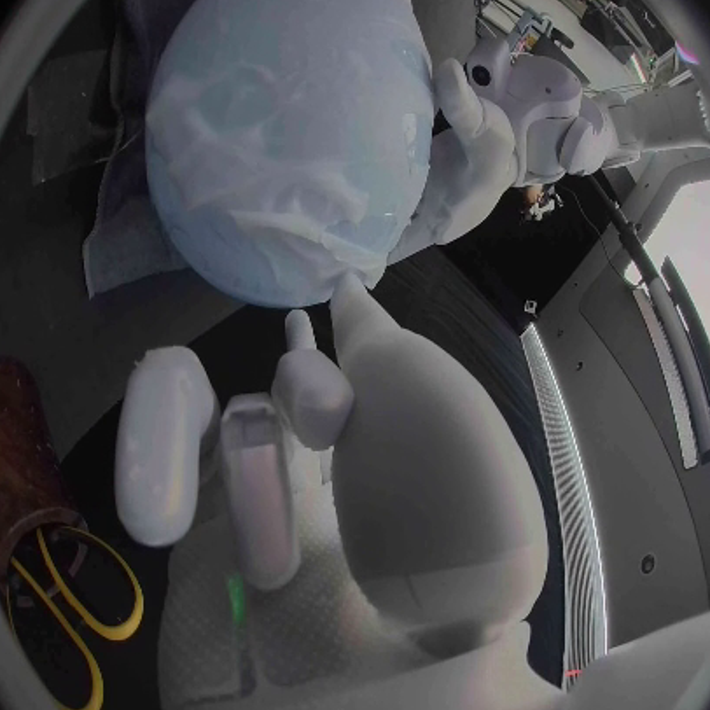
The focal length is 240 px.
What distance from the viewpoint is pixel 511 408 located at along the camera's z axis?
1221 millimetres

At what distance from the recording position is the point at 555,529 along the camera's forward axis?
773 mm

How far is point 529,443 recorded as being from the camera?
109.4 centimetres

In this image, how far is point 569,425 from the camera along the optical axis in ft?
3.801

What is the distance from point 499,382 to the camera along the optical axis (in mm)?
1331

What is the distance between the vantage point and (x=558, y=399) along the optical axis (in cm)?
136.2

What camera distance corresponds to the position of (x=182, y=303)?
23.1cm

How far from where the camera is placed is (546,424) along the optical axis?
1.328 metres
